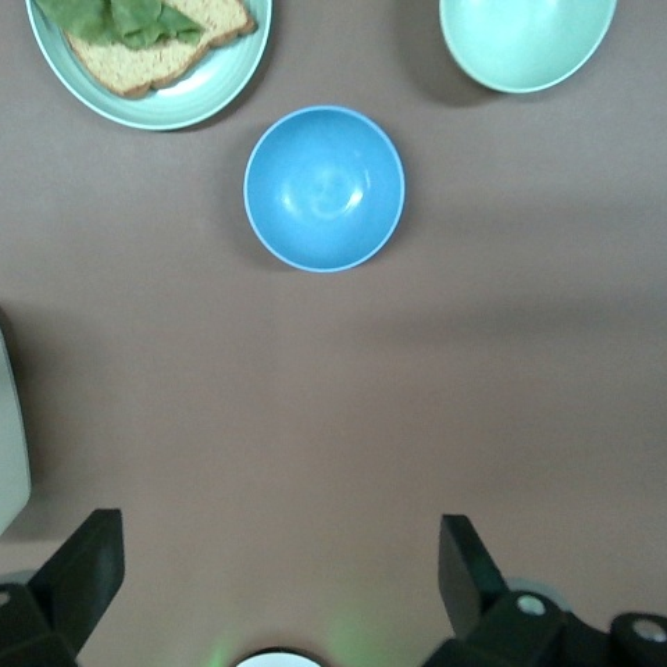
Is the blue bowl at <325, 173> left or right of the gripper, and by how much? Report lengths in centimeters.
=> 1.9cm to the right
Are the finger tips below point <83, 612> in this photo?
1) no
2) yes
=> 1) no
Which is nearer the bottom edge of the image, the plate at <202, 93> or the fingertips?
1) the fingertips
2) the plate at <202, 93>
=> 1) the fingertips
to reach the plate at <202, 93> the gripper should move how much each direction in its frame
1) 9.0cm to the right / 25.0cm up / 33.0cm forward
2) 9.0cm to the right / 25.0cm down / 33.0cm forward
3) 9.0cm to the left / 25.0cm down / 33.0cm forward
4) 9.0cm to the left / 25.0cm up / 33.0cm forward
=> 4) 9.0cm to the left / 25.0cm up / 33.0cm forward
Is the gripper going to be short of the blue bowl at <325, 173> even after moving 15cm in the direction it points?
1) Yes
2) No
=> 1) Yes
